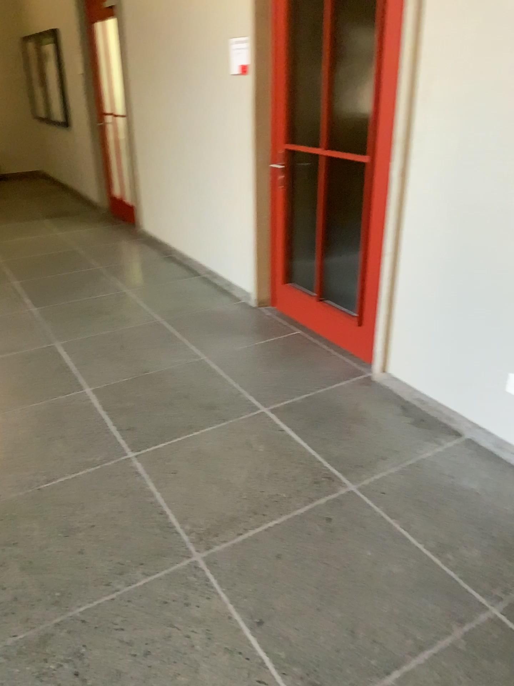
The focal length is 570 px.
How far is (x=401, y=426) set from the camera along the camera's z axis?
8.80 feet

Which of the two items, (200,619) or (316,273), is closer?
(200,619)

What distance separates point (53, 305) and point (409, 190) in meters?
2.68

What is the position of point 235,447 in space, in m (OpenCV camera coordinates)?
(-0.09, 0.50, 2.54)

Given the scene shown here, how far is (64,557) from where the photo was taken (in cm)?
197

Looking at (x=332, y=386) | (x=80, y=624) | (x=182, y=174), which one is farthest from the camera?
(x=182, y=174)

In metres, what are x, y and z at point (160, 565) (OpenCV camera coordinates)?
(-0.32, 0.78, 1.94)

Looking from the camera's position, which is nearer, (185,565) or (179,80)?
(185,565)

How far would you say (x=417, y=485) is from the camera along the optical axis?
2.29m

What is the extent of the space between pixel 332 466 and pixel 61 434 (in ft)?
4.11

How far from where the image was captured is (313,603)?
1791 millimetres

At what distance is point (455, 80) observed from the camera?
225cm

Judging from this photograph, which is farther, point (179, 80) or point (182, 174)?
point (182, 174)

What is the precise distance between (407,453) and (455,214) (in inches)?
40.9

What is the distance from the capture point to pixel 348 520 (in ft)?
6.97

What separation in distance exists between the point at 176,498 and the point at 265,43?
8.52 feet

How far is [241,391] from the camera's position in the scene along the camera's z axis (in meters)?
2.98

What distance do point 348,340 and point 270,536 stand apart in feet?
4.97

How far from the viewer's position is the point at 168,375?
3.16 m

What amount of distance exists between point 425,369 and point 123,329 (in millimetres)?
1960

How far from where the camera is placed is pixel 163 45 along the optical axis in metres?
4.40

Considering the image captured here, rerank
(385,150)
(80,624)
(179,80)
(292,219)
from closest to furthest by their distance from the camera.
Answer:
(80,624) → (385,150) → (292,219) → (179,80)

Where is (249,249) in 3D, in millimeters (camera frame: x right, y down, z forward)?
(-48, -599, 3961)
